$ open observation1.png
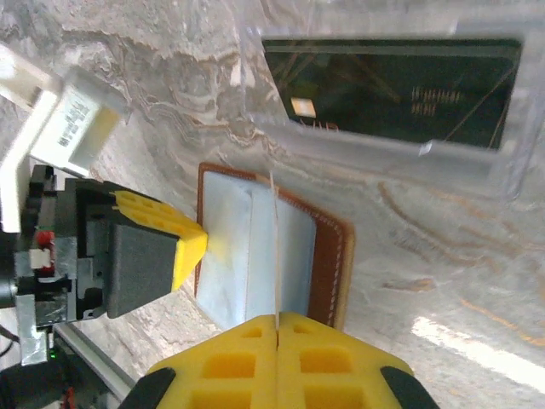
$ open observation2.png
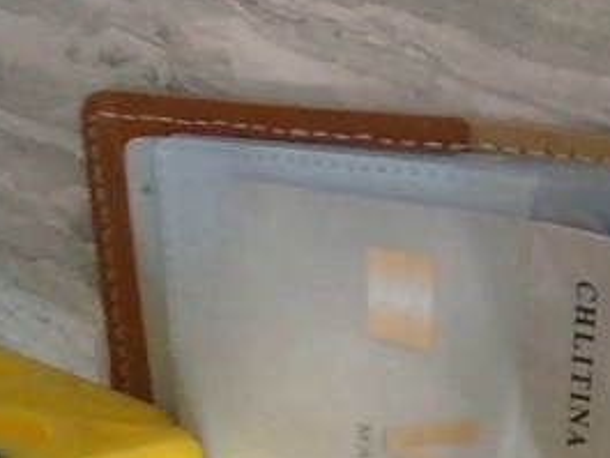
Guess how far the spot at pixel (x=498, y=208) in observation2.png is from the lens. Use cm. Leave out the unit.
9.3

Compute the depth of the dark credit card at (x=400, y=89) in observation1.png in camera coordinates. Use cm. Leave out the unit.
11.2

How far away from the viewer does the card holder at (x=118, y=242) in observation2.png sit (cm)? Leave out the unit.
13.4

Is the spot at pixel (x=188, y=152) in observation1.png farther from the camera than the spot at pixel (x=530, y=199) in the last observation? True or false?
True.

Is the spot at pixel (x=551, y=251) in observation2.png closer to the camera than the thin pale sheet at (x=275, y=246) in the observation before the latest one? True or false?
True.

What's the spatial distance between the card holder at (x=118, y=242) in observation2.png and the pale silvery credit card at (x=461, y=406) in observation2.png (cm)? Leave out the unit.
5.8

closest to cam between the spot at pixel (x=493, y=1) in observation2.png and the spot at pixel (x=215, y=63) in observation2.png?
spot at pixel (x=493, y=1) in observation2.png

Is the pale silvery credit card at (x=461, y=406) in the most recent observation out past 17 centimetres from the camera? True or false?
False.

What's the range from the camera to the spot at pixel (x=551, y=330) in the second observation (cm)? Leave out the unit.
9.1

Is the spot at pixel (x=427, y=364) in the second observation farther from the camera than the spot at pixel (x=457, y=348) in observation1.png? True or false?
False.

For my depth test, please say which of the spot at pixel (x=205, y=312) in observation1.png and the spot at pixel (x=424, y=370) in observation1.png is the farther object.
spot at pixel (x=205, y=312) in observation1.png

